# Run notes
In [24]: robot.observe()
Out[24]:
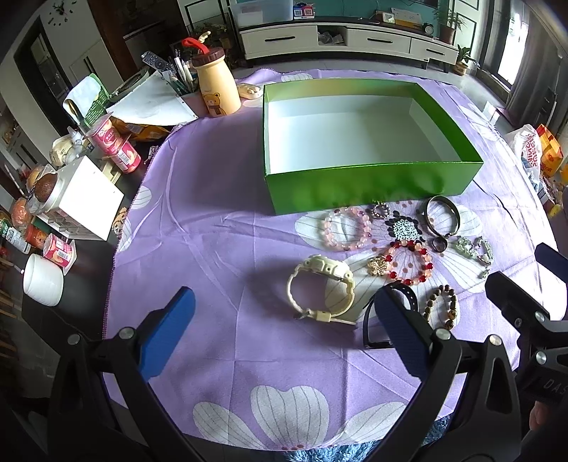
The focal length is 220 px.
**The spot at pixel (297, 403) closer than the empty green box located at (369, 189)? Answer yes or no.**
yes

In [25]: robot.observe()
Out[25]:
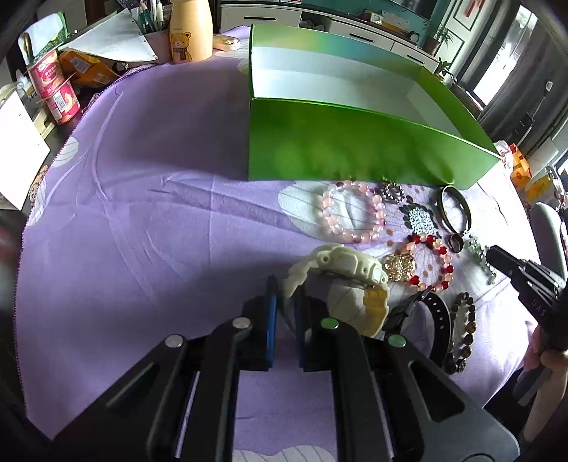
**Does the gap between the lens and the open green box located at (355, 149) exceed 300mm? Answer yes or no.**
no

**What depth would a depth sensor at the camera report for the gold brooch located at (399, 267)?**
136mm

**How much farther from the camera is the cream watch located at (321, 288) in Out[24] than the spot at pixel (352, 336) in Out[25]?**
149mm

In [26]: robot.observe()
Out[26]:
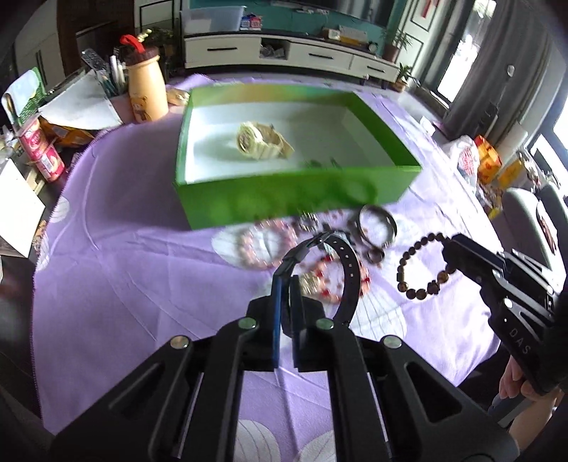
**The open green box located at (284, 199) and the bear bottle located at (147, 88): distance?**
317mm

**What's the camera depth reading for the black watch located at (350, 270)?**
149mm

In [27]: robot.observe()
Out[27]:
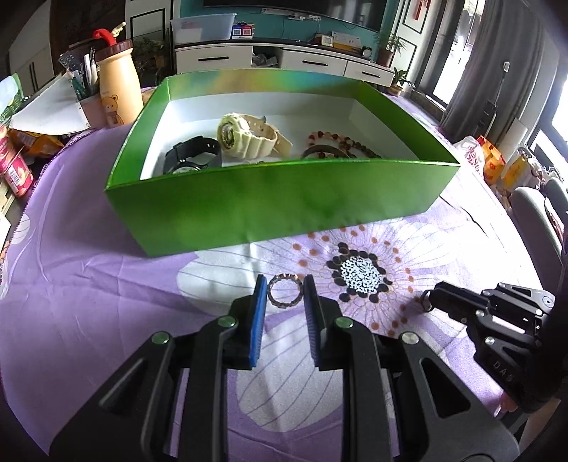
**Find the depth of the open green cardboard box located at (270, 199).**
123mm

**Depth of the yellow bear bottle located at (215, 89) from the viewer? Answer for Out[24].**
334mm

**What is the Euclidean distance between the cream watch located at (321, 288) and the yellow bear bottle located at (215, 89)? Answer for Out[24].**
377mm

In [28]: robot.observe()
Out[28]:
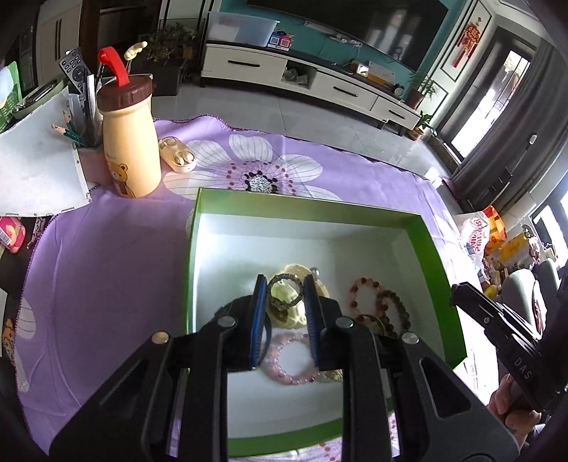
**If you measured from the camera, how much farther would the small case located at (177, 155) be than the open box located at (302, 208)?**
50mm

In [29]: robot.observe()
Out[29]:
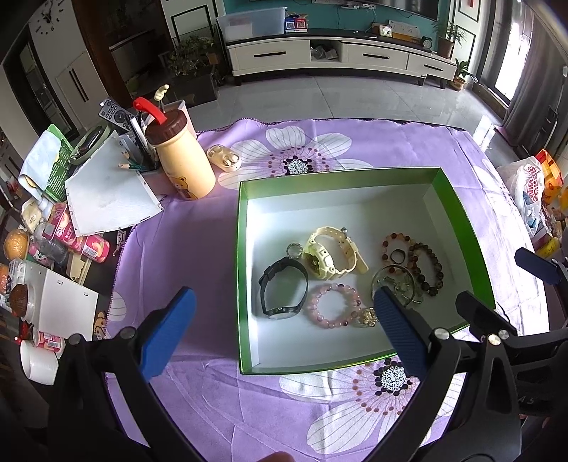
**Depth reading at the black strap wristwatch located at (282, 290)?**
253mm

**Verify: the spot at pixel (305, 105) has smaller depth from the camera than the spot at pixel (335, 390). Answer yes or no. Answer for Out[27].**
no

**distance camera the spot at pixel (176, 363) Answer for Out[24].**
187mm

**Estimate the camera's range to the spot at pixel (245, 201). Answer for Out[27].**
118mm

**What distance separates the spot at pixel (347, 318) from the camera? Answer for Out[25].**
129mm

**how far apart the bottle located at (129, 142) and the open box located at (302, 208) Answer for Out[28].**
193mm

